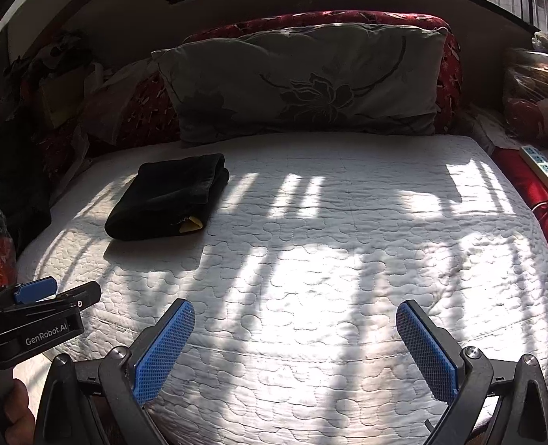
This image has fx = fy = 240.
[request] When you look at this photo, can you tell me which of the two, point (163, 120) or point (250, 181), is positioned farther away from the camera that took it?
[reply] Point (163, 120).
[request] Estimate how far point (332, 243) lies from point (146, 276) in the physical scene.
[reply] 24 cm.
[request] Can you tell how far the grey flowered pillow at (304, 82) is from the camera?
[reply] 44 cm.
